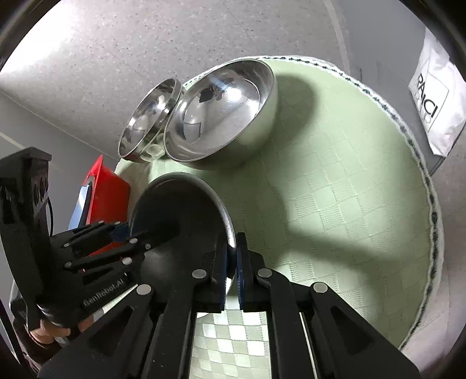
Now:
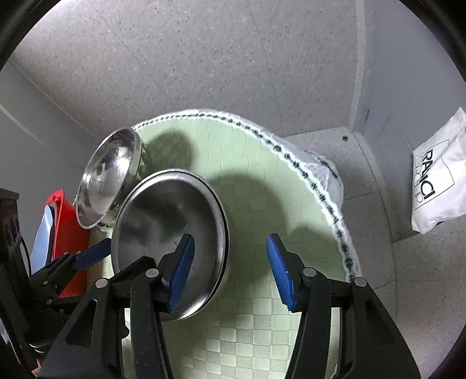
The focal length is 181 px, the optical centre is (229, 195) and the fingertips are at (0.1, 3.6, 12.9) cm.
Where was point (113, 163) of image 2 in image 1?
[154, 107]
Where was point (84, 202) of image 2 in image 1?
[128, 140]
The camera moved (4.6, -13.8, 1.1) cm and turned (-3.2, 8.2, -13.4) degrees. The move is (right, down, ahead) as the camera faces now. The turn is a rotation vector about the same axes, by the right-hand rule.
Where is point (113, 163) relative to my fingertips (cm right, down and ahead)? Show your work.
Same point in image 1: (154, 107)
Lens distortion: too large to triangulate
Estimated depth ≈ 21.9 cm
Right of the camera ≈ -16.8 cm
Down from the camera ≈ -4.7 cm
Offset = (right, down, depth) - fingertips = (-16.8, -4.7, 21.9) - (0.1, 3.6, 12.9) = (-16.9, -8.3, 9.0) cm
Between the fingers? no
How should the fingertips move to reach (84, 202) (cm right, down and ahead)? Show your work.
Same point in image 1: (128, 140)
Lens distortion: too large to triangulate
Estimated depth ≈ 19.7 cm
Right of the camera ≈ -20.7 cm
Down from the camera ≈ 0.9 cm
Offset = (right, down, depth) - fingertips = (-20.7, 0.9, 19.7) - (0.1, 3.6, 12.9) = (-20.8, -2.7, 6.8) cm
Between the fingers? no
